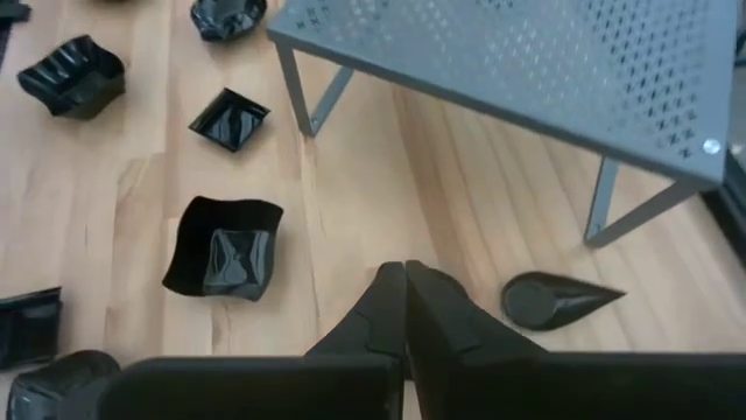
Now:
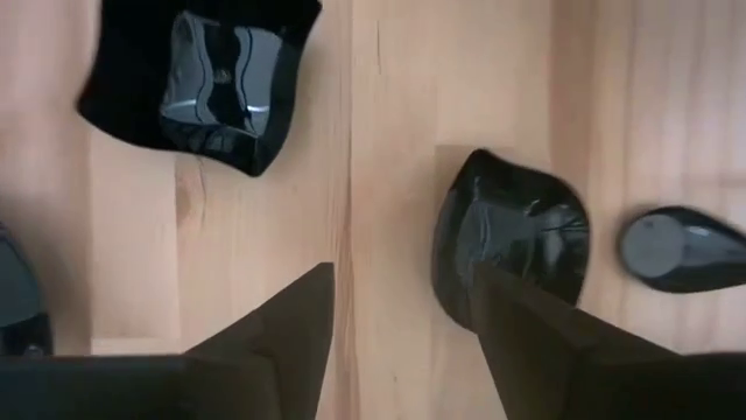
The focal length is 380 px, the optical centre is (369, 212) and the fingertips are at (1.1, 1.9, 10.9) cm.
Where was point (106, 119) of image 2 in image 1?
[177, 285]
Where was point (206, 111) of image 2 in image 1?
[230, 277]
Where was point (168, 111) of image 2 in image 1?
[209, 281]
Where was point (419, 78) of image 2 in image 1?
[349, 235]
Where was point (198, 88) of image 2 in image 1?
[226, 266]
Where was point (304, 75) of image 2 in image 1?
[282, 246]
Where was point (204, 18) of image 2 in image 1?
[228, 230]
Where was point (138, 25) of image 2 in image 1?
[194, 241]
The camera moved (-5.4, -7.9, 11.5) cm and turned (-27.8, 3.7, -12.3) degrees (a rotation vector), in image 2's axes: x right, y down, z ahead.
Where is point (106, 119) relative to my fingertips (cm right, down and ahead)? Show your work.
Match in image 1: (177, 285)
Lens distortion: small
Corrected for the turn = (177, 285) rotated by (27.8, -3.7, 12.3) degrees = (142, 46)
Shift in y = 46 - 119 = -73 px
Pixels from centre = 46 - 212 = -166 px
Depth = (focal length * move down - pixels from centre * move ahead) / shift = (380 * (-7.9) - (-166) * 11.5) / (-73) = (-3002 - (-1909)) / (-73) = -1093 / (-73) = 15.0 cm
Right of the camera = (x - centre x) * depth / focal length = (106 - 369) * 15.0 / 380 = -10.4 cm
Down from the camera = (y - centre y) * depth / focal length = (119 - 212) * 15.0 / 380 = -3.7 cm
Offset = (right, down, depth) - fingertips = (-10.4, -3.7, 15.0) - (1.1, 1.9, 10.9) = (-11.5, -5.6, 4.1) cm
Between the fingers? no
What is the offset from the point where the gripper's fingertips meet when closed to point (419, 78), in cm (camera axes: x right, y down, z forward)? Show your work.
Match in image 1: (349, 235)
Lens distortion: small
Corrected for the turn = (349, 235) rotated by (27.8, -3.7, 12.3) degrees = (337, 33)
Shift in x = 337 - 419 = -82 px
Pixels from centre = 337 - 369 = -32 px
Depth = (focal length * move right - pixels from centre * move ahead) / shift = (380 * (-5.4) - (-32) * 11.5) / (-82) = (-2052 - (-368)) / (-82) = -1684 / (-82) = 20.5 cm
Right of the camera = (x - centre x) * depth / focal length = (419 - 369) * 20.5 / 380 = 2.7 cm
Down from the camera = (y - centre y) * depth / focal length = (78 - 212) * 20.5 / 380 = -7.2 cm
Offset = (right, down, depth) - fingertips = (2.7, -7.2, 20.5) - (1.1, 1.9, 10.9) = (1.6, -9.1, 9.6) cm
Between the fingers? no
